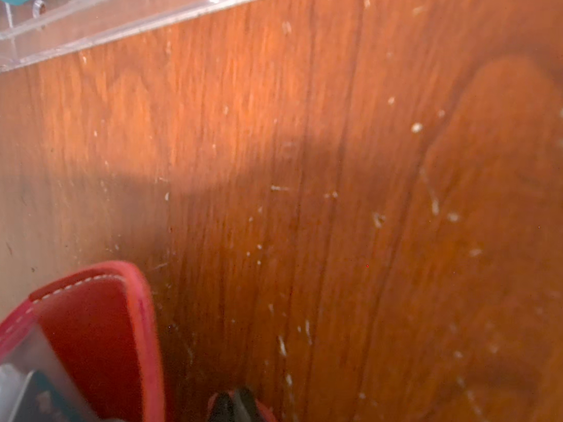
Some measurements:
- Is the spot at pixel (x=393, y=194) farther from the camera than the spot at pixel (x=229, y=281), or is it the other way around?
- the spot at pixel (x=229, y=281)
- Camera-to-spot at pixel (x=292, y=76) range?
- 7.2 cm
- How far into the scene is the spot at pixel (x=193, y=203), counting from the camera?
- 8.9 cm
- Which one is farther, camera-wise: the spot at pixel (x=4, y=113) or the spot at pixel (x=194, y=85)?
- the spot at pixel (x=4, y=113)
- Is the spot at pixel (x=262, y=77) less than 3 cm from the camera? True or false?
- false
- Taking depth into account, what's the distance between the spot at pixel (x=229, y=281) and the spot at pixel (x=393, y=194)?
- 4.5 cm
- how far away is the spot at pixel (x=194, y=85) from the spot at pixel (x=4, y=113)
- 9.3 cm
